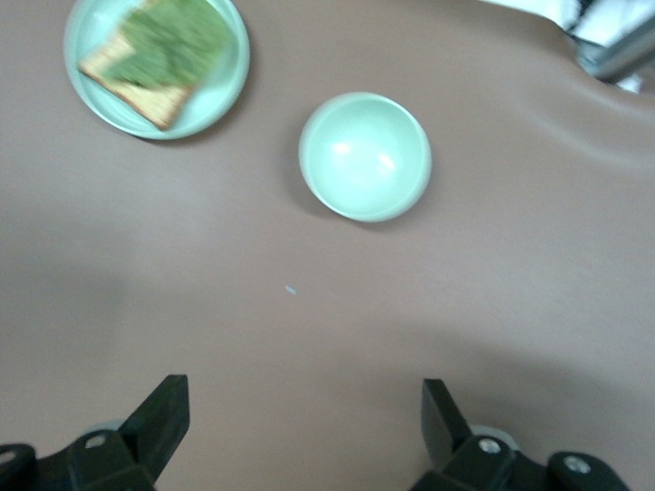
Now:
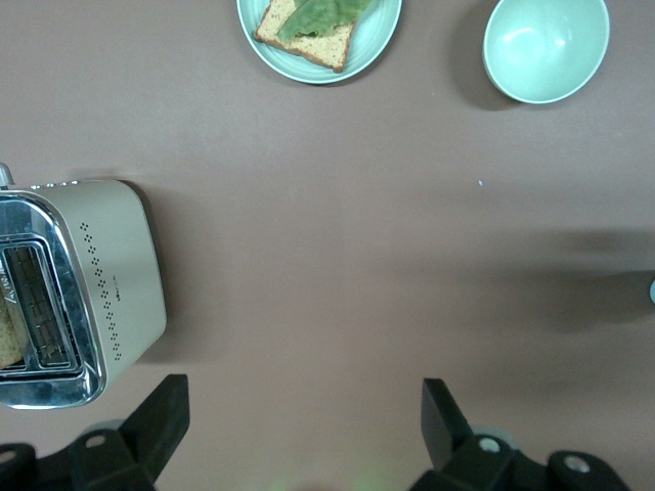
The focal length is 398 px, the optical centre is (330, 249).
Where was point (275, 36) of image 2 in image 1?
[100, 74]
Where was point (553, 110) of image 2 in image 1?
[377, 233]
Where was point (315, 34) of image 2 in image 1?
[141, 84]
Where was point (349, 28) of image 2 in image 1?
[181, 90]
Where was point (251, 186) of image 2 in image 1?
[28, 223]
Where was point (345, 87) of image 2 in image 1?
[168, 149]
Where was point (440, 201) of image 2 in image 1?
[241, 297]
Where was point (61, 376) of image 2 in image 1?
out of view
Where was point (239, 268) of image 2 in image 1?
out of view
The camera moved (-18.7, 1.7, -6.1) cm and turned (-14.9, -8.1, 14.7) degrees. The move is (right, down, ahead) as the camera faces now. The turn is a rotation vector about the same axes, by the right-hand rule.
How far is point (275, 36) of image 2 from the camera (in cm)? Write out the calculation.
Match in image 1: (100, 74)
Lens distortion: small
Corrected for the turn = (100, 74) rotated by (14.9, 8.1, -14.7) degrees = (93, 20)
Shift in x = 93 − 275 = -182 px
Pixels from centre = 93 − 330 = -237 px
Depth = (focal length × move right − pixels from centre × move ahead) ÷ shift = (398 × (-18.7) − (-237) × (-6.1)) ÷ (-182) = (-7442.6 − 1445.7) ÷ (-182) = -8888.3 ÷ (-182) = 48.8 cm
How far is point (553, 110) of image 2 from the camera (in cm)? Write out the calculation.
Match in image 1: (377, 233)
Lens distortion: small
Corrected for the turn = (377, 233) rotated by (14.9, 8.1, -14.7) degrees = (419, 105)
Shift in x = 419 − 553 = -134 px
Pixels from centre = 419 − 330 = 89 px
Depth = (focal length × move right − pixels from centre × move ahead) ÷ shift = (398 × (-18.7) − 89 × (-6.1)) ÷ (-134) = (-7442.6 − (-542.9)) ÷ (-134) = -6899.7 ÷ (-134) = 51.5 cm
